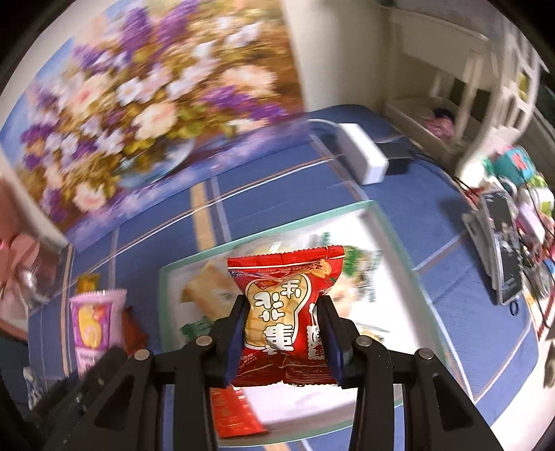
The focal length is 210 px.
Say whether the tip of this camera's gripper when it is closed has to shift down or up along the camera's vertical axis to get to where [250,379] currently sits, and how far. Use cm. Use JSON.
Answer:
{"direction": "down", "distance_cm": 3.1}

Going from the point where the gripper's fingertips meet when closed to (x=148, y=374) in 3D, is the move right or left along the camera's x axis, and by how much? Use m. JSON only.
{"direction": "left", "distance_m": 0.046}

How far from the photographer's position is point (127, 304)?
0.267 meters

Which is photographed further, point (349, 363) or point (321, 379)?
point (321, 379)

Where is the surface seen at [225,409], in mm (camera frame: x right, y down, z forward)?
(-57, 171, 165)

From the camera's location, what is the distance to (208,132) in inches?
11.70

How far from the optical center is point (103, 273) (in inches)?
12.01

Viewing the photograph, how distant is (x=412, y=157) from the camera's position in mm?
272

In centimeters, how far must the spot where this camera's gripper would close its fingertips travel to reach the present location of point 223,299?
9.9

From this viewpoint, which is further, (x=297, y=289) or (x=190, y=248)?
(x=190, y=248)

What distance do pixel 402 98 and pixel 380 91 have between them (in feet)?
0.228

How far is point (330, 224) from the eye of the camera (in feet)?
0.882

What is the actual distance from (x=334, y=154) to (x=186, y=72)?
0.917ft

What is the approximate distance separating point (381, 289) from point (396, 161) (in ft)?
0.643

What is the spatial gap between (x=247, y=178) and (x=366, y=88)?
38.1 centimetres

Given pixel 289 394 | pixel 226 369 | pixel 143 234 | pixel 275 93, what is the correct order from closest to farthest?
pixel 226 369 → pixel 289 394 → pixel 275 93 → pixel 143 234

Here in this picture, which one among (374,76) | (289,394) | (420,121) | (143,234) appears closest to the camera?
(289,394)

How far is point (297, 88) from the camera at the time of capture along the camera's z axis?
281mm

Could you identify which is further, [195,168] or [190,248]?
[195,168]

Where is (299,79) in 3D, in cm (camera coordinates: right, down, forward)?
(3.0, -26.7, 27.0)

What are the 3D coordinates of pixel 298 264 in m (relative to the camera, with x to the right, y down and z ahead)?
(0.009, 0.010, 0.111)

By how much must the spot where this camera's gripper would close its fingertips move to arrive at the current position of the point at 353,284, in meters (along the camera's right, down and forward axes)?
(0.074, 0.006, 0.081)

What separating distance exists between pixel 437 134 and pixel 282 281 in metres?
0.578

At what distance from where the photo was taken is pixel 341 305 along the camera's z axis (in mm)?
196

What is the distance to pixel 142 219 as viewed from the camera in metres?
0.346

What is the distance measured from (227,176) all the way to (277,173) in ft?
0.293

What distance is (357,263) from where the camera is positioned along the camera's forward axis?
22.0 cm
